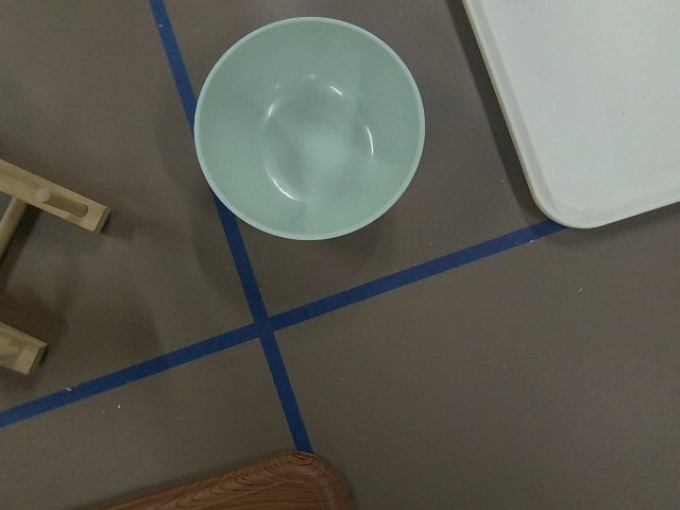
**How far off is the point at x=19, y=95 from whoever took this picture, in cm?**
roughly 34.9 centimetres

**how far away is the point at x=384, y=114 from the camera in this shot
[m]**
roughly 0.310 metres

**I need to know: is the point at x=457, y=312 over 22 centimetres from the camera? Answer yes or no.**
yes

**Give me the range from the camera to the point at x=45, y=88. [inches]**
roughly 13.8 inches

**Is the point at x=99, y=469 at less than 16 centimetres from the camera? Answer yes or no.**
no

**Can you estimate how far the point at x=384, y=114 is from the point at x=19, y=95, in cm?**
roughly 26.0 centimetres

